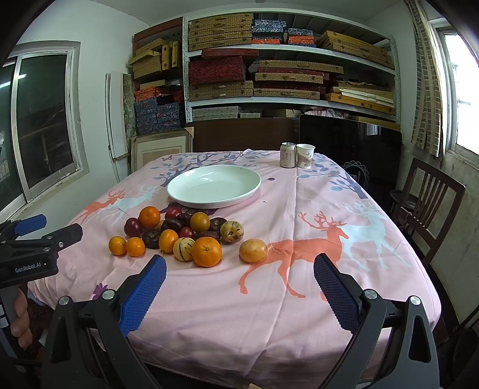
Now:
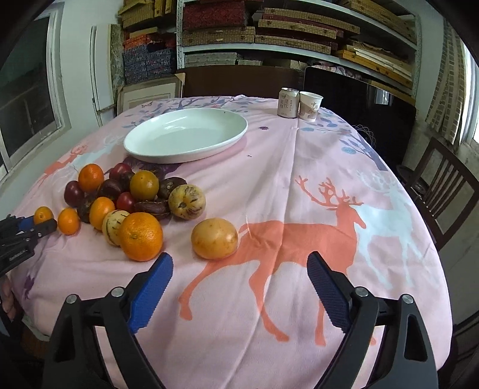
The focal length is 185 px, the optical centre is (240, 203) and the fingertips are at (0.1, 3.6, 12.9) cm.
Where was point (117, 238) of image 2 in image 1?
[187, 255]
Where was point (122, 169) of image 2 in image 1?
[175, 212]
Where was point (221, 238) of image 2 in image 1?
[259, 248]
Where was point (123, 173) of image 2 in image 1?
[179, 214]
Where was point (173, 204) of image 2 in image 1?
[224, 232]
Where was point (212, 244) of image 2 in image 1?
[254, 251]
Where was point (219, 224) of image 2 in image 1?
[256, 241]
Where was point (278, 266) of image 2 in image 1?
[293, 262]
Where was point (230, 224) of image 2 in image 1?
[262, 241]
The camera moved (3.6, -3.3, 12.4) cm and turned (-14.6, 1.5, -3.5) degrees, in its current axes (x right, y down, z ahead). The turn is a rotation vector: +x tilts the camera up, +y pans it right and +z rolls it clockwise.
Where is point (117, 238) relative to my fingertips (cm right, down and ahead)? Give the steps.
In image 1: (187, 255)
Lens distortion: too large to triangulate
Depth by eye ≈ 16.0 cm
Right of the camera ≈ -12.9 cm
Down from the camera ≈ 3.6 cm
Offset = (right, down, depth) − fingertips = (-12.9, 3.6, 16.0) − (0.1, 3.6, 12.9) = (-13.0, 0.0, 3.1) cm
Between the fingers? no
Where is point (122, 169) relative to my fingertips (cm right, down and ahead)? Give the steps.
In image 1: (175, 212)
Lens distortion: too large to triangulate
Depth by eye ≈ 23.2 cm
Right of the camera ≈ -17.7 cm
Down from the camera ≈ -5.1 cm
Offset = (right, down, depth) − fingertips = (-17.7, -5.1, 23.2) − (0.1, 3.6, 12.9) = (-17.8, -8.7, 10.3) cm
Between the fingers? no
